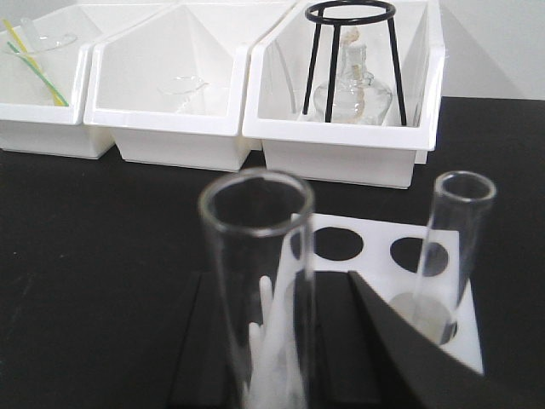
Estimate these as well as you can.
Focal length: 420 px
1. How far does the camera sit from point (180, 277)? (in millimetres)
Estimated at 301 mm.
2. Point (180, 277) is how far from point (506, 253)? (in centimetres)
~23.1 cm
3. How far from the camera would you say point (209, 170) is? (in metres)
Somewhere near 0.417 m.
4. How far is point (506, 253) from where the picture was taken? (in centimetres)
Close to 30.1 cm.
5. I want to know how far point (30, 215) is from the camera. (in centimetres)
Roughly 37.7 cm.
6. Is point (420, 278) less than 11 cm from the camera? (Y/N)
N
